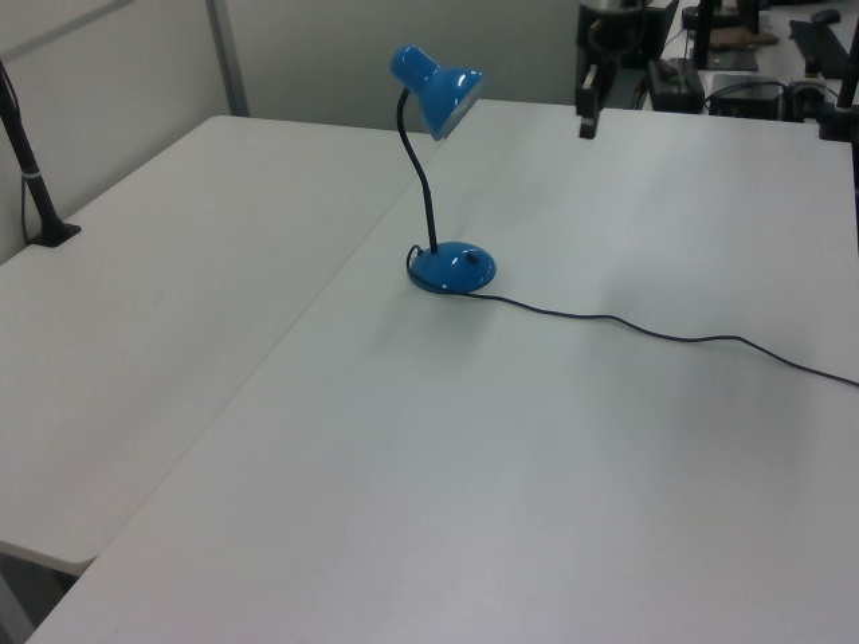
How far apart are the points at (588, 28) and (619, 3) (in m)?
0.052
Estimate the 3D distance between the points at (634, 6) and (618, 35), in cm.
4.3
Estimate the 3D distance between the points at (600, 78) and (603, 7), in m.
0.093
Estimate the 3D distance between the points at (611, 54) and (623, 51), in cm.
1.7
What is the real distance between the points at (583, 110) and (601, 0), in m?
0.146
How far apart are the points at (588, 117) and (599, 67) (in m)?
0.080
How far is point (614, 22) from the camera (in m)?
1.029
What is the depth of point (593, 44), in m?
1.051
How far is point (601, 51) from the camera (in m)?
1.052
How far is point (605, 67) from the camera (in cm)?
108.4
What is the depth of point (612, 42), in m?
1.043
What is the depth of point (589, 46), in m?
1.055
